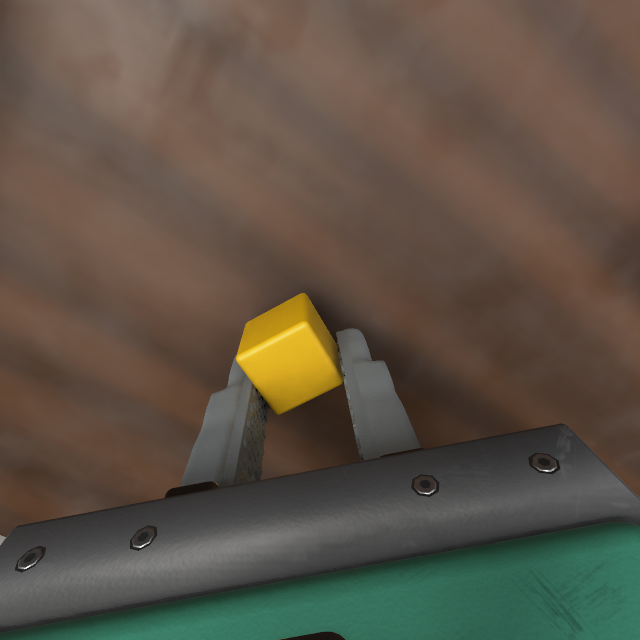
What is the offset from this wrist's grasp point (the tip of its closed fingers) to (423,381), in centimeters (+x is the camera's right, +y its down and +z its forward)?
(5.8, 1.3, 2.5)

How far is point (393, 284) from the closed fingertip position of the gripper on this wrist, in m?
0.051

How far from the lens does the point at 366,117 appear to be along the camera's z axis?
14.1 centimetres

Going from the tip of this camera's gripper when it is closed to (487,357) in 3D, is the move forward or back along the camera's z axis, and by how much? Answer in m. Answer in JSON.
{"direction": "forward", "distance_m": 0.021}

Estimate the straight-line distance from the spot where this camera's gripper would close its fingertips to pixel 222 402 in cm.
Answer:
4.6

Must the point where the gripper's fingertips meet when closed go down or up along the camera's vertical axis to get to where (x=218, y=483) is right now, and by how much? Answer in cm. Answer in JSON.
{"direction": "down", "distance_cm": 2.3}

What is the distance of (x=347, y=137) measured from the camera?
5.64 inches

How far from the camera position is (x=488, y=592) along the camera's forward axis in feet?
0.164

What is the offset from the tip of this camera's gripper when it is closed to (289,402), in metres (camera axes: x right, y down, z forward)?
(-0.003, 0.012, -0.028)

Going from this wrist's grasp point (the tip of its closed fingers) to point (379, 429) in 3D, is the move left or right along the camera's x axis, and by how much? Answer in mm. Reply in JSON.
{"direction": "right", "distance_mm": 23}

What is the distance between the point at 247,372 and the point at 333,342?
0.128ft

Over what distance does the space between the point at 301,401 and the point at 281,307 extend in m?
0.036

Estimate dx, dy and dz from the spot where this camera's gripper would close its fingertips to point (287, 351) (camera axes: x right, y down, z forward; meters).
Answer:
(-0.003, -0.006, -0.036)

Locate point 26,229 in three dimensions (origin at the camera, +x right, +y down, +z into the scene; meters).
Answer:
(-0.113, -0.035, 0.150)

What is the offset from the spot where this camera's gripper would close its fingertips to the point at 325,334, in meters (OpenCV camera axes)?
(0.010, -0.011, -0.018)

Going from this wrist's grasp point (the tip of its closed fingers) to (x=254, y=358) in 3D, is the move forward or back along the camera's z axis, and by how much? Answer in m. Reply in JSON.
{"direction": "back", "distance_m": 0.035}

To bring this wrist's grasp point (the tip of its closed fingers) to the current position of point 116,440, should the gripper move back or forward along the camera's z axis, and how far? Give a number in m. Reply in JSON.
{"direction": "forward", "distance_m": 0.029}

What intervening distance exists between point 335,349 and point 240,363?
3.9 cm

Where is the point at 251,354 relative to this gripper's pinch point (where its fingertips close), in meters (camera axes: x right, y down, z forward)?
(-0.015, -0.005, -0.036)

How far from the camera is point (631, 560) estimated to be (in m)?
0.050
